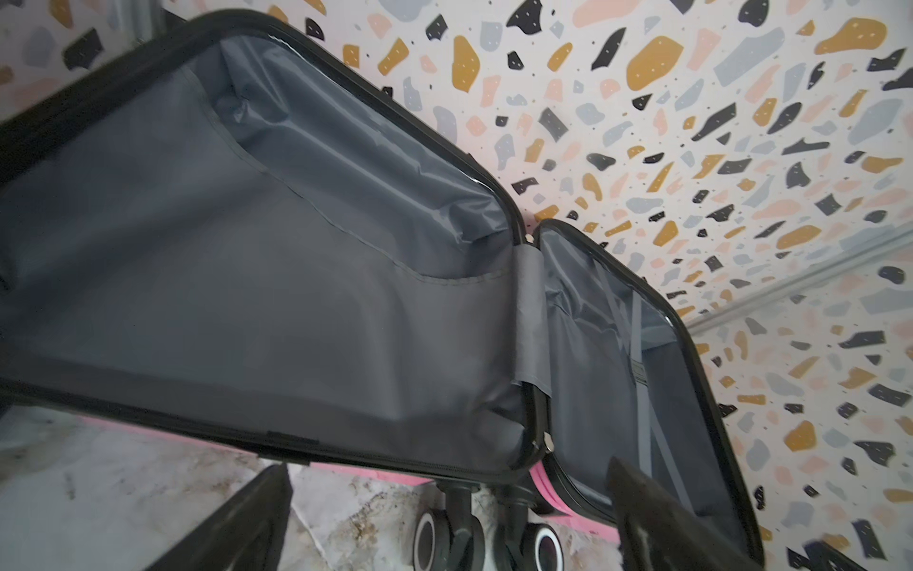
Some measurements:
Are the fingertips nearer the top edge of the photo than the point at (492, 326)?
no
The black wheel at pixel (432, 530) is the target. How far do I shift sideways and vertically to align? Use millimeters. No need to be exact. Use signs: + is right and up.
(-16, -221)
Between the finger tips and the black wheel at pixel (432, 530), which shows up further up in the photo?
the finger tips
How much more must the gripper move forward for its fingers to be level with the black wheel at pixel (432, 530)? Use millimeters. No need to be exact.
109
